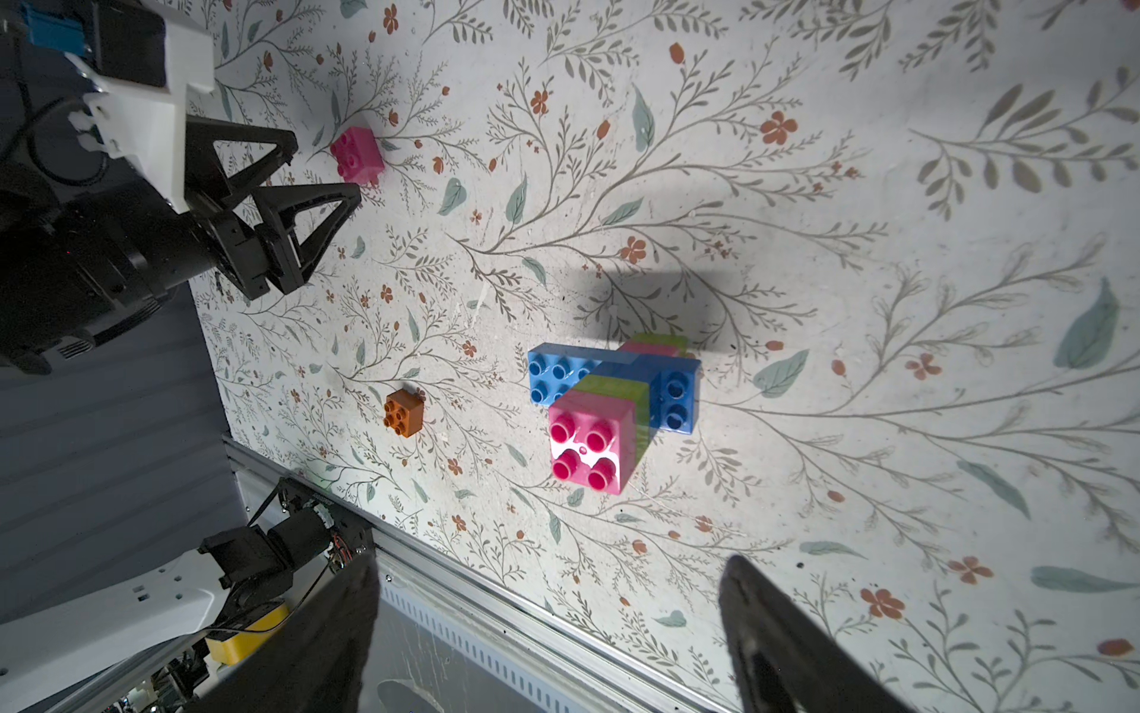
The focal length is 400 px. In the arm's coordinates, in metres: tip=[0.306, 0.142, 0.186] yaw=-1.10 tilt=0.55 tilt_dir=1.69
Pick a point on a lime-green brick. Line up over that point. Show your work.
Lime-green brick: pixel (627, 390)
Spot straight below the gripper: (679, 395)
Error right in the image ≈ -0.017 m
Error up in the image ≈ 0.009 m
Image right, in the arm's axes = (cos(yaw), sin(yaw)) = (cos(-1.10), sin(-1.10)) = (0.454, -0.891)
Image up, in the arm's axes = (-sin(yaw), cos(yaw)) = (0.891, 0.454)
Move = error right * image right + error up * image up = -0.017 * (0.454, -0.891) + 0.009 * (0.891, 0.454) = (0.000, 0.019) m
Target = tip + move = (0.306, 0.142) + (0.000, 0.019) = (0.306, 0.161) m
Distance to move = sqrt(0.000^2 + 0.019^2) = 0.019 m
Lined up to begin with (within 0.02 m)? 0.019 < 0.02, so yes
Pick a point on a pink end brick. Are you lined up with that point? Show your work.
Pink end brick: pixel (354, 150)
Spot straight below the gripper: (679, 395)
Error right in the image ≈ -0.277 m
Error up in the image ≈ 0.128 m
Image right, in the arm's axes = (cos(yaw), sin(yaw)) = (cos(-1.10), sin(-1.10)) = (0.454, -0.891)
Image up, in the arm's axes = (-sin(yaw), cos(yaw)) = (0.891, 0.454)
Move = error right * image right + error up * image up = -0.277 * (0.454, -0.891) + 0.128 * (0.891, 0.454) = (-0.012, 0.305) m
Target = tip + move = (0.306, 0.142) + (-0.012, 0.305) = (0.294, 0.447) m
Distance to move = sqrt((-0.012)^2 + 0.305^2) = 0.305 m
Lined up (within 0.02 m)? 0.305 >= 0.02, so no
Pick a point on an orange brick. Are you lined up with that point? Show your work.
Orange brick: pixel (401, 404)
Spot straight below the gripper: (679, 395)
Error right in the image ≈ -0.264 m
Error up in the image ≈ -0.080 m
Image right, in the arm's axes = (cos(yaw), sin(yaw)) = (cos(-1.10), sin(-1.10)) = (0.454, -0.891)
Image up, in the arm's axes = (-sin(yaw), cos(yaw)) = (0.891, 0.454)
Move = error right * image right + error up * image up = -0.264 * (0.454, -0.891) + (-0.080) * (0.891, 0.454) = (-0.191, 0.199) m
Target = tip + move = (0.306, 0.142) + (-0.191, 0.199) = (0.115, 0.341) m
Distance to move = sqrt((-0.191)^2 + 0.199^2) = 0.276 m
Lined up (within 0.02 m)? 0.276 >= 0.02, so no
